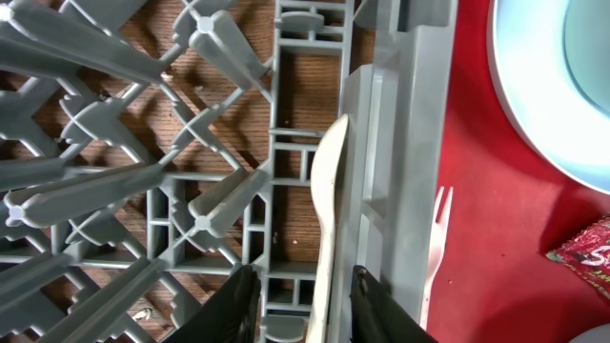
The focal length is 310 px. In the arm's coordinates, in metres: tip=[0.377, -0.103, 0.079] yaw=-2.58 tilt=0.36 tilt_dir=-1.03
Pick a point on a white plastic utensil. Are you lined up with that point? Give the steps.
White plastic utensil: at (335, 147)
Spot straight below the gripper: (302, 215)
Error right in the image ≈ 0.014 m
Error up in the image ≈ 0.041 m
Image right, in the arm's axes = (cos(yaw), sin(yaw)) = (cos(-2.58), sin(-2.58)) = (-0.846, -0.533)
Image up, in the arm's axes = (-sin(yaw), cos(yaw)) = (0.533, -0.846)
Move = error right × image right + error up × image up = 0.014 × (-0.846, -0.533) + 0.041 × (0.533, -0.846) = (0.010, -0.042) m
New position = tip + move = (0.377, -0.103) + (0.010, -0.042) = (0.387, -0.145) m
Length of the move = √(0.010² + (-0.042)²) = 0.043 m
Lined up (within 0.02 m)? 0.043 ≥ 0.02, so no
